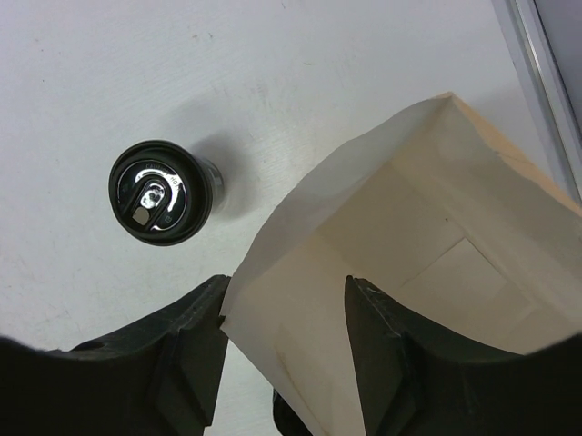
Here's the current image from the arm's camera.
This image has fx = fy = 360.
<question>After a horizontal flip (left swapped with right), which half of the image would the black lid be in, right or left?</question>
<answer>right</answer>
<question>If the camera had to dodge the black lid, which way should it dodge, left or right?</question>
<answer>right</answer>
